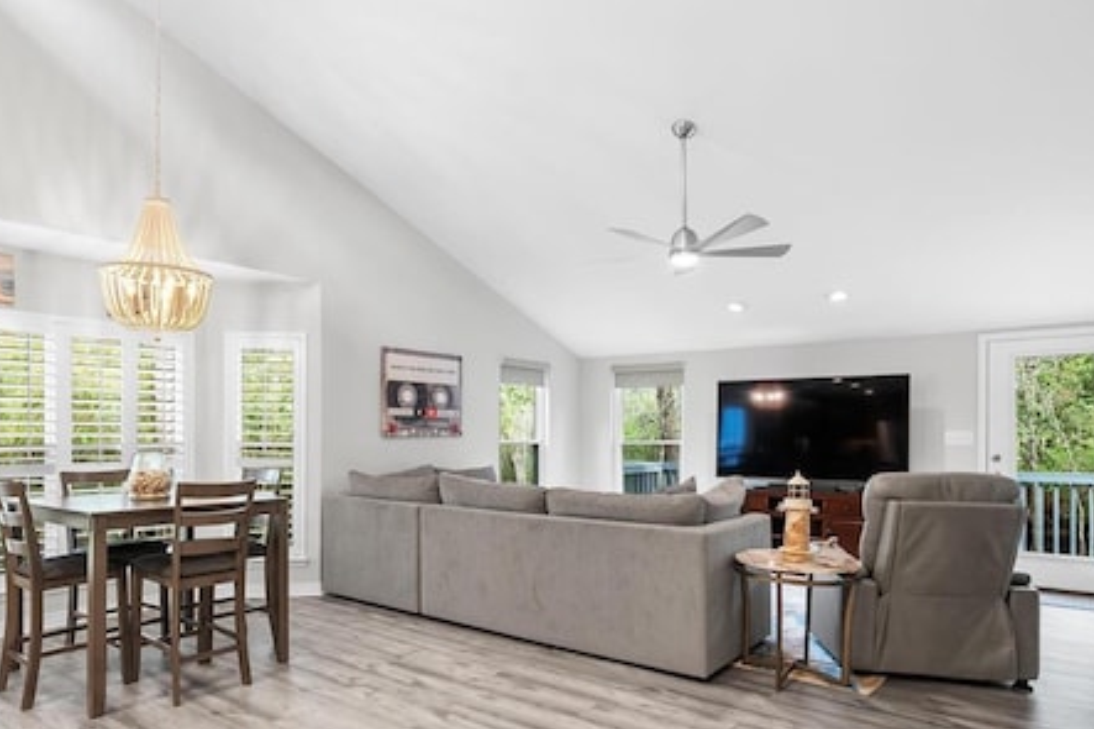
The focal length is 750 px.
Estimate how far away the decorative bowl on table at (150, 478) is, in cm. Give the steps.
Opposite edges: (150, 450), (150, 500)
Real span ≈ 24.4 cm
Span in pixels = 500 - 450 = 50 px
Depth = focal length * real span / span in pixels = 750 * 24.4 / 50 = 366.0 cm
